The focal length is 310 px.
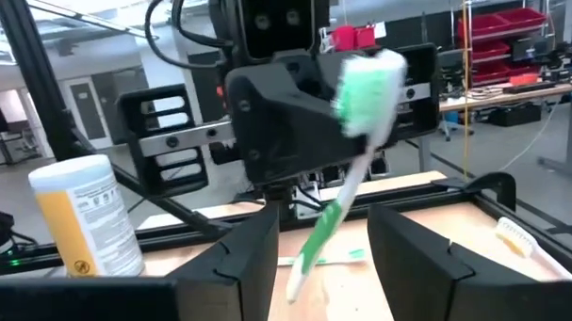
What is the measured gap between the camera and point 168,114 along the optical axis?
161 mm

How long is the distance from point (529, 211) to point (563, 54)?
140.3 centimetres

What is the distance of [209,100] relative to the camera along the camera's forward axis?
4.262 meters

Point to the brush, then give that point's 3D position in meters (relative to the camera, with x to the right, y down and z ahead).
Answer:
(371,94), at (0.023, -0.018, 0.082)

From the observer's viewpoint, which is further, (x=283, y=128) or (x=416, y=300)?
(x=283, y=128)

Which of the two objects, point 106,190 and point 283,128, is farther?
point 106,190

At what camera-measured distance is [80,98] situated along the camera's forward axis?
5.269 meters

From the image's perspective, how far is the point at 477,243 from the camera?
44.3cm

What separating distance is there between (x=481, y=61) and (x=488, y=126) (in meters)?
0.880

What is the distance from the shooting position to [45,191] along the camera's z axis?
449mm

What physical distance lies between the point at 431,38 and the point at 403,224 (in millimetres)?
4924

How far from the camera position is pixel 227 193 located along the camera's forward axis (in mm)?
3211

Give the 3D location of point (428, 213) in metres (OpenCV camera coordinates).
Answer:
(0.264, 0.098, 0.550)

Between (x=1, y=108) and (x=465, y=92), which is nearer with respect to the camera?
(x=465, y=92)

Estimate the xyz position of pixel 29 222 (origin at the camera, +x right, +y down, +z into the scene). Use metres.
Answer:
(-2.701, 0.656, 3.206)

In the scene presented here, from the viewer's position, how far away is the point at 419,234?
0.076 m

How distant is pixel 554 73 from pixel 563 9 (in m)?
3.225

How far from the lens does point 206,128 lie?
0.160 m
